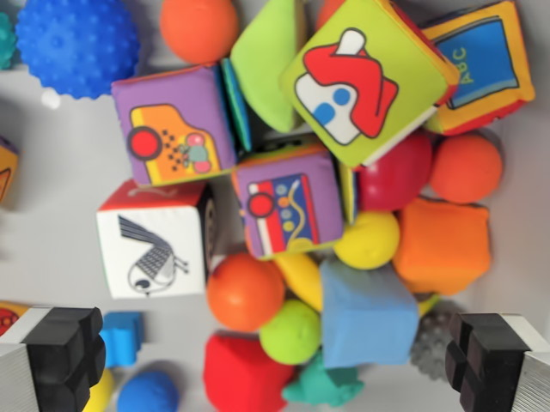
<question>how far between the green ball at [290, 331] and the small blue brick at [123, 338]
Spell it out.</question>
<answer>Sixteen centimetres.</answer>
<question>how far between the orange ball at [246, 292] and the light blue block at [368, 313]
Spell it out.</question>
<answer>Ten centimetres.</answer>
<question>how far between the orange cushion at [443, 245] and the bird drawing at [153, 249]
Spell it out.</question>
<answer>Twenty-six centimetres.</answer>
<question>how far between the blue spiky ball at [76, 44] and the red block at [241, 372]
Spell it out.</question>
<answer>Thirty-two centimetres.</answer>
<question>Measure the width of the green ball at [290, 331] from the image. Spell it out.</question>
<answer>Six centimetres.</answer>
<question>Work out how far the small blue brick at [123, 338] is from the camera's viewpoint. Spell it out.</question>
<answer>Forty-two centimetres.</answer>
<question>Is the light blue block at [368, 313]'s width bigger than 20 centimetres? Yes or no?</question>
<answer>No.</answer>
